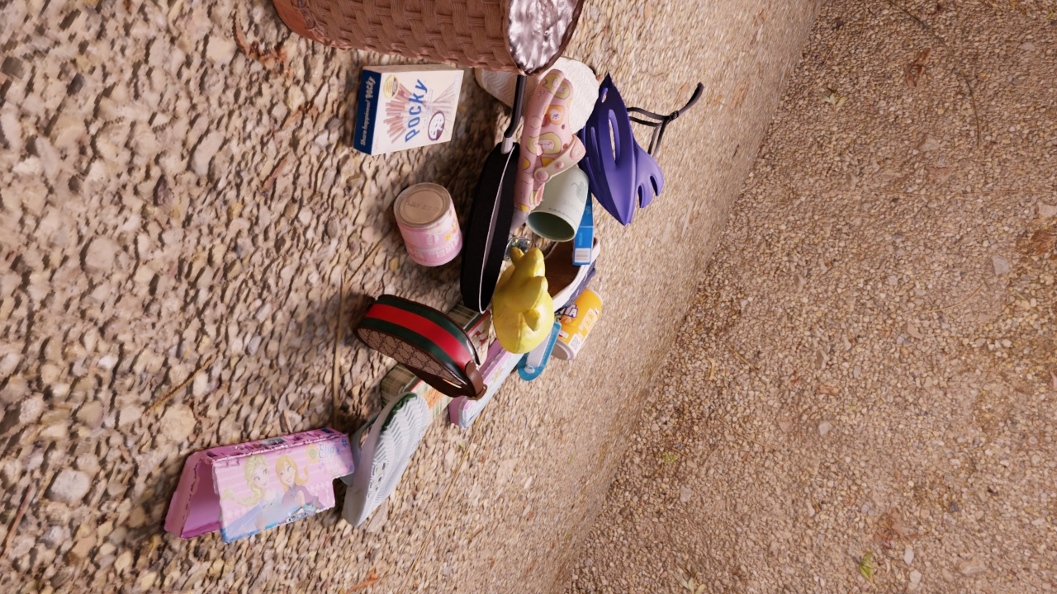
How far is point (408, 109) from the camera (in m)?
0.773
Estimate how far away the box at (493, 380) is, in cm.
127.4
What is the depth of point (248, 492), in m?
0.754
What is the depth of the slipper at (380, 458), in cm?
96.2
